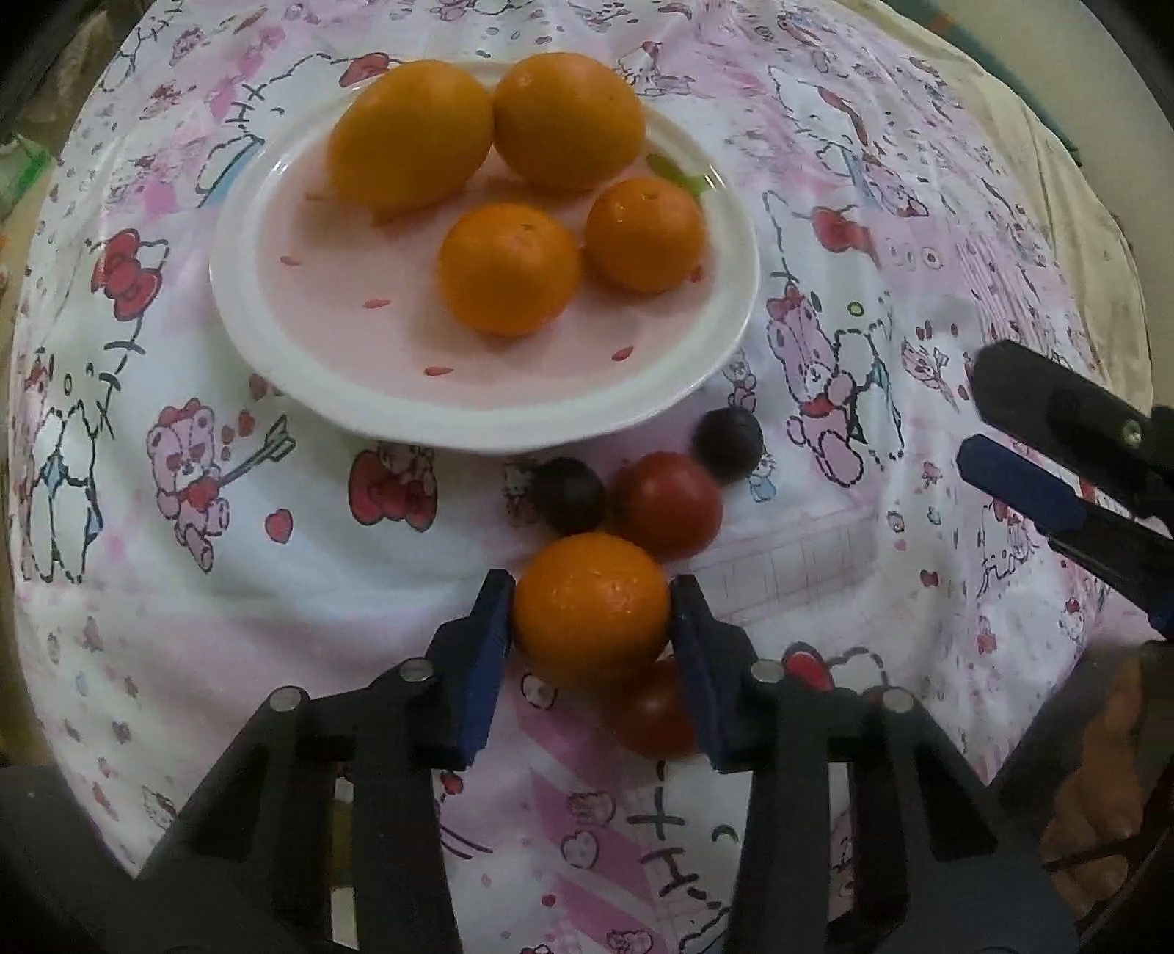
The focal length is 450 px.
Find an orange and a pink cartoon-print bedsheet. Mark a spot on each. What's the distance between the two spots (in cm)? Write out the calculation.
Orange: at (593, 597), depth ~ 10.0 cm
Pink cartoon-print bedsheet: at (210, 548), depth ~ 9.3 cm
Gap across the image ~ 10.8 cm
Depth gap = 10.0 - 9.3 = 0.7 cm
Total distance = sqrt(gap across the image**2 + depth gap**2) = sqrt(10.8**2 + 0.7**2) = 10.8 cm
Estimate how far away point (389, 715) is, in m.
0.06
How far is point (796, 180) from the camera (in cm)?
18.2
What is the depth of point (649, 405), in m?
0.12
